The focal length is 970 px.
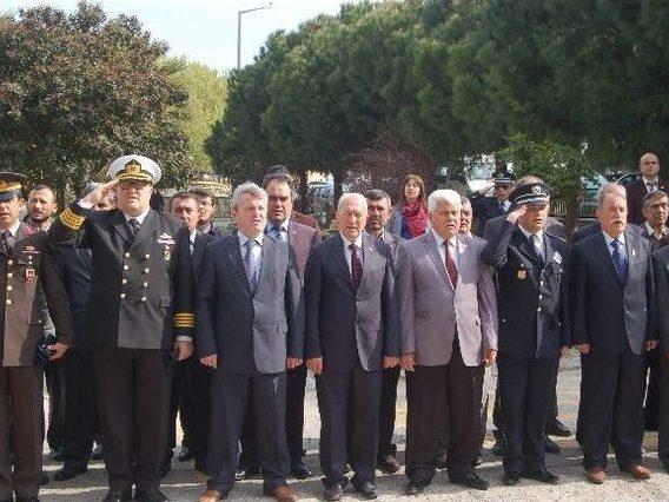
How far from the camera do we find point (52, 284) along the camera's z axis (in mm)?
6177

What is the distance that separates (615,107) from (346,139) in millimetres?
18318

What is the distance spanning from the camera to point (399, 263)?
6.53m

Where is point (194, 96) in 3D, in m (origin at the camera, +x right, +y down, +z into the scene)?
(-7.79, -8.64, 53.88)

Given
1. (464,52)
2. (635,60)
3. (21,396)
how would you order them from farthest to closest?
(464,52)
(635,60)
(21,396)

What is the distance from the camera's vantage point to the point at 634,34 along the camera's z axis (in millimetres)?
14712

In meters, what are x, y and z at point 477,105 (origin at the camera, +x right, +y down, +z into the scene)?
(3.20, -3.25, 21.56)

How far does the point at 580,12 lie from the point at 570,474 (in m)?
11.9

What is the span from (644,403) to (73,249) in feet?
14.8

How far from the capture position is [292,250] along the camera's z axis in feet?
21.5

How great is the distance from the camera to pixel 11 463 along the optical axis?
623cm

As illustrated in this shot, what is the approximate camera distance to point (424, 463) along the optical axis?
6.55 m

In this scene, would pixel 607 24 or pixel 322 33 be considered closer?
pixel 607 24

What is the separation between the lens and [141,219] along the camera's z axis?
6.23 meters

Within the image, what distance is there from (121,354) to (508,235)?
2.65 m

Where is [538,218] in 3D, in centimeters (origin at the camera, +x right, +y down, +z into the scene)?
(143, -23, 676)

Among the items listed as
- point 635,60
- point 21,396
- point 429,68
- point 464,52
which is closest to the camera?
point 21,396

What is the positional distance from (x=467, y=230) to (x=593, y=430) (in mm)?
1662

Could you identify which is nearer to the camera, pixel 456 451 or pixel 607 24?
pixel 456 451

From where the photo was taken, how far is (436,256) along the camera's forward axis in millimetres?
6571

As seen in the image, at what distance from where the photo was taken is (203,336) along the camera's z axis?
615 cm

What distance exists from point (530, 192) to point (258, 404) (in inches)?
92.9

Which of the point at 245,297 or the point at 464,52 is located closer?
the point at 245,297
